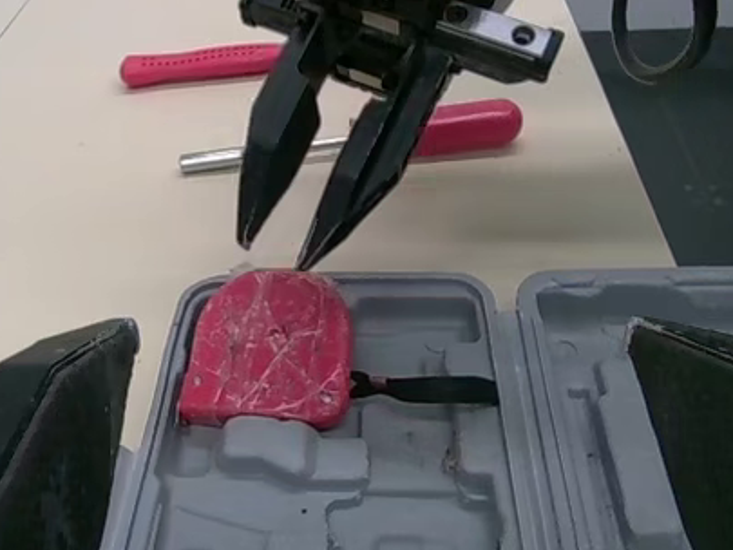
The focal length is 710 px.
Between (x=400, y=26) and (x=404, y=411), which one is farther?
(x=404, y=411)

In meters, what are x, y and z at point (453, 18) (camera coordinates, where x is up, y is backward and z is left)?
(0.073, -0.202, -0.025)

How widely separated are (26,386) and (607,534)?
18.4 cm

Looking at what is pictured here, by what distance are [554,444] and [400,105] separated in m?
0.11

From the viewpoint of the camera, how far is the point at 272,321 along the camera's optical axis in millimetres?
257

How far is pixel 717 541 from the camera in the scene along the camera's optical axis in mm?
82

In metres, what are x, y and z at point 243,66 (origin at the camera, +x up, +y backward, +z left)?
(0.125, -0.418, 0.073)

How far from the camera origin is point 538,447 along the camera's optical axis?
0.22 meters

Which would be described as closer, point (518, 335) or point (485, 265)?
point (518, 335)

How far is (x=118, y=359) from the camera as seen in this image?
9.2cm

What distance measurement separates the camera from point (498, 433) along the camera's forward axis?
229 millimetres

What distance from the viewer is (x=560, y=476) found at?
21.6 cm

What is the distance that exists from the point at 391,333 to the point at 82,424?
201 millimetres

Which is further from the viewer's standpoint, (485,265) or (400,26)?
(485,265)

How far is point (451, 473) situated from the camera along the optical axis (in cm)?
23.0

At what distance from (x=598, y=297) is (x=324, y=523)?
5.02 inches

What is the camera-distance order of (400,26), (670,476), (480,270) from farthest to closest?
1. (480,270)
2. (400,26)
3. (670,476)

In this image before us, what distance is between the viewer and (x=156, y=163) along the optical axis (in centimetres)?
36.8

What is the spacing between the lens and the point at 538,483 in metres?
0.21

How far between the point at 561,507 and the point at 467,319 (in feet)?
0.27

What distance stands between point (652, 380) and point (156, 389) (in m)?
0.19

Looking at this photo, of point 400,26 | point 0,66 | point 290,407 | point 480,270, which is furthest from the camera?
point 0,66

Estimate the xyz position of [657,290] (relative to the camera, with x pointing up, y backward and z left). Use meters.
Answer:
(-0.005, -0.261, -0.105)
